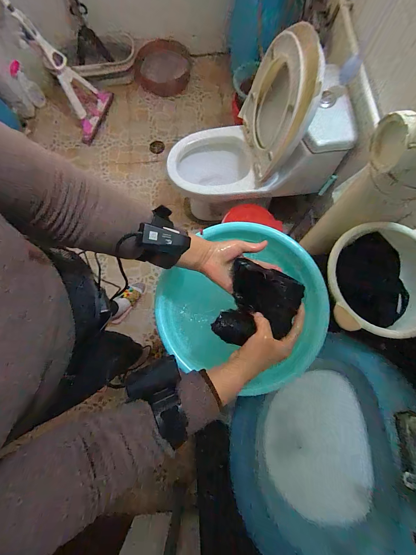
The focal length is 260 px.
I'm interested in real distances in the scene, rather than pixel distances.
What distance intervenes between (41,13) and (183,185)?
46.84 inches

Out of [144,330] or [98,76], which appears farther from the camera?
[98,76]

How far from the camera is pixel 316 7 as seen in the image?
3.200 ft

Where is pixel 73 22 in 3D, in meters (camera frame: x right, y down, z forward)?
(-0.684, -1.292, 1.298)

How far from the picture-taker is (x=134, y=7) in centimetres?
132.2

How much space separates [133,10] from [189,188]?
109.0 centimetres

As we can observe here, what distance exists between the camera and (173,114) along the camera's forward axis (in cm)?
150.6

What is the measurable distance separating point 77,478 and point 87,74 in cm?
188.0

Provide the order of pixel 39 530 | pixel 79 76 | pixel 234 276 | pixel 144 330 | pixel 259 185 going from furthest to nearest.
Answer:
1. pixel 79 76
2. pixel 144 330
3. pixel 259 185
4. pixel 234 276
5. pixel 39 530

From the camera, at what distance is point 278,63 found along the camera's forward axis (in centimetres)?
83.0

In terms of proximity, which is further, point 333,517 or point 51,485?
point 333,517

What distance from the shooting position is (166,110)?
1512mm

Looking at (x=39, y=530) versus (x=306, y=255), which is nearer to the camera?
(x=39, y=530)

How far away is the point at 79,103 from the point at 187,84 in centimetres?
62.1

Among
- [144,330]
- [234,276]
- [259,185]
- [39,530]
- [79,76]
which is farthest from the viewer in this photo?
[79,76]

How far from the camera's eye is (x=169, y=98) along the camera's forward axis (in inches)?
59.50

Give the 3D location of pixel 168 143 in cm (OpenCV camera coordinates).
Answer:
(-22.8, -77.3, 148.1)

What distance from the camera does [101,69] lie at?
1454mm

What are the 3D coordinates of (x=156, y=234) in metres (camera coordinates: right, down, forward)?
(-0.070, -0.059, 0.349)

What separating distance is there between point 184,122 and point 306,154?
0.919 meters

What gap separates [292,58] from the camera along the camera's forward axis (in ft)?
2.558

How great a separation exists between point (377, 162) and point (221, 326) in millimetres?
375

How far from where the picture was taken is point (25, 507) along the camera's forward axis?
0.230 meters
